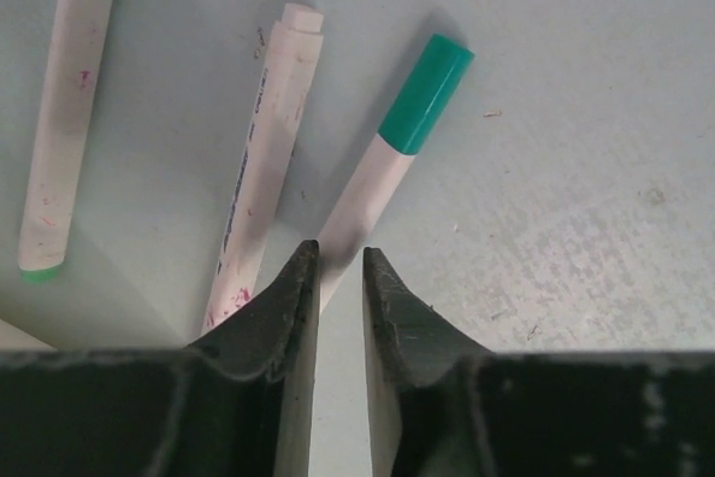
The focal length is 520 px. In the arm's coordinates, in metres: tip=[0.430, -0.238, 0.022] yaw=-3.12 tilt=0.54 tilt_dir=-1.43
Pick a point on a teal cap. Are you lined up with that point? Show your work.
Teal cap: at (433, 80)
Where the gripper would land: (345, 248)
Error right in the image ≈ 0.024 m
Error up in the image ≈ 0.049 m
Image right, in the arm's axes = (cos(yaw), sin(yaw)) = (cos(-3.12), sin(-3.12)) = (-1.000, -0.022)
Image up, in the arm's axes = (-sin(yaw), cos(yaw)) = (0.022, -1.000)
Move = error right × image right + error up × image up = 0.024 × (-1.000, -0.022) + 0.049 × (0.022, -1.000) = (-0.023, -0.050) m
Goal = tip + move = (0.430, -0.238) + (-0.023, -0.050) = (0.407, -0.288) m
Length of the move = √((-0.023)² + (-0.050)²) = 0.055 m
Lined up (within 0.02 m)? 0.055 ≥ 0.02, so no
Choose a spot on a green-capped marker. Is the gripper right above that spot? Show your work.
Green-capped marker: at (58, 149)
Where the gripper would land: (345, 248)
Error right in the image ≈ -0.080 m
Error up in the image ≈ 0.031 m
Image right, in the arm's axes = (cos(yaw), sin(yaw)) = (cos(-3.12), sin(-3.12)) = (-1.000, -0.022)
Image up, in the arm's axes = (-sin(yaw), cos(yaw)) = (0.022, -1.000)
Move = error right × image right + error up × image up = -0.080 × (-1.000, -0.022) + 0.031 × (0.022, -1.000) = (0.081, -0.029) m
Goal = tip + move = (0.430, -0.238) + (0.081, -0.029) = (0.511, -0.267) m
Length of the move = √(0.081² + (-0.029)²) = 0.086 m
Lined up (within 0.02 m)? 0.086 ≥ 0.02, so no
